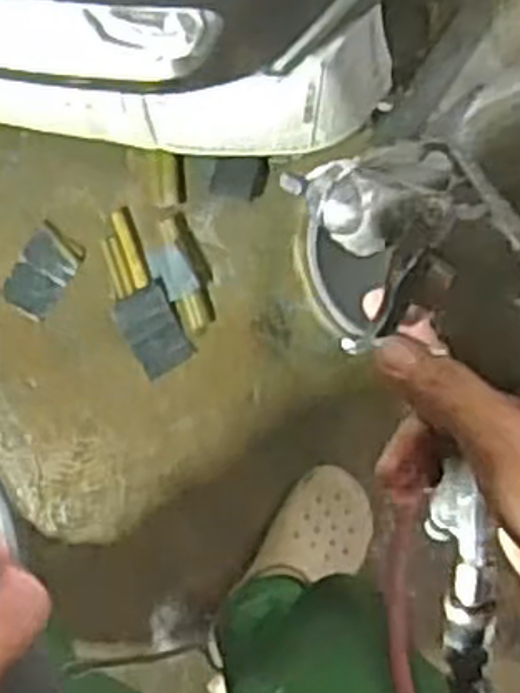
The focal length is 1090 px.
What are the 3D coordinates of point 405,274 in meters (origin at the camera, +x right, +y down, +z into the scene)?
(0.059, -0.030, 0.452)

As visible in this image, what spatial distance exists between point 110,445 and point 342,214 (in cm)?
97.4

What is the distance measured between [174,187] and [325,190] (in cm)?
94.5

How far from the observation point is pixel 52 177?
4.558 ft

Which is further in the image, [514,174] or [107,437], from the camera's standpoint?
[107,437]

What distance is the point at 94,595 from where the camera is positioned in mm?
1400

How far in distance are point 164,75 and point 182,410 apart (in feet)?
2.062

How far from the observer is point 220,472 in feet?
4.601

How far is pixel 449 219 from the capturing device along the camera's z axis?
424mm

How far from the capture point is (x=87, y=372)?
4.532 ft

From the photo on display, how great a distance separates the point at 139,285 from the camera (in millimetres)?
1382

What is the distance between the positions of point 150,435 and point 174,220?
278mm

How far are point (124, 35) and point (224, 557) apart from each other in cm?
79.4

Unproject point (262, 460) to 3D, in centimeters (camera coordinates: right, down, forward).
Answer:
(0.2, 14.5, 139.4)

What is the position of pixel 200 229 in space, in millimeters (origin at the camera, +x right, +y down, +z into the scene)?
(-77, -151, 1392)

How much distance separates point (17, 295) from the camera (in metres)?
1.357

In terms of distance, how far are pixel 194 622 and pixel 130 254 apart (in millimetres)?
477

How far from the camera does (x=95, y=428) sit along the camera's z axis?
1.387 m

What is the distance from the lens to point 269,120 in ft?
3.920
